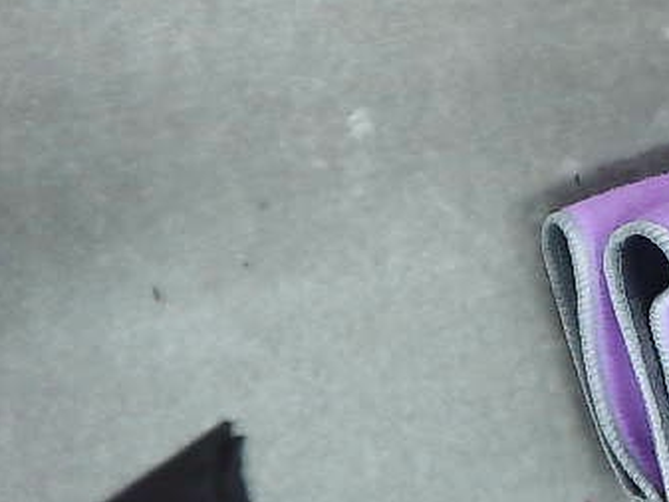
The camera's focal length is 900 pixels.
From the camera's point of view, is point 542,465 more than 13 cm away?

yes

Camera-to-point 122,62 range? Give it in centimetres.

30.3 cm

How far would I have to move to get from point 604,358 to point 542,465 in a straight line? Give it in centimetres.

4.3 cm

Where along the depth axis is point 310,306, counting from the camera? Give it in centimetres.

30.2 cm

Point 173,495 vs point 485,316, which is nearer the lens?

point 173,495

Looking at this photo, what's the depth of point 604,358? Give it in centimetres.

29.5 cm

